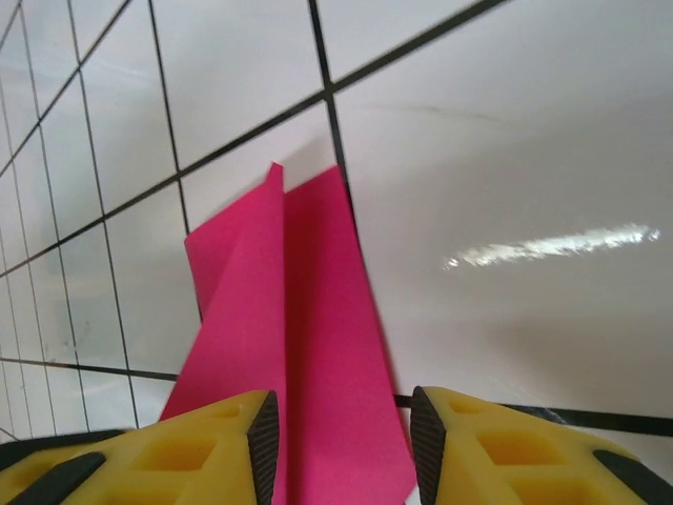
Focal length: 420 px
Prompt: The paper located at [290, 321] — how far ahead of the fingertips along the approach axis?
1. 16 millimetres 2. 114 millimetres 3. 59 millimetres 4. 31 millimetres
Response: 3.

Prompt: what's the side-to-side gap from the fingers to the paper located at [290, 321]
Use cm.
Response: left by 1.9 centimetres

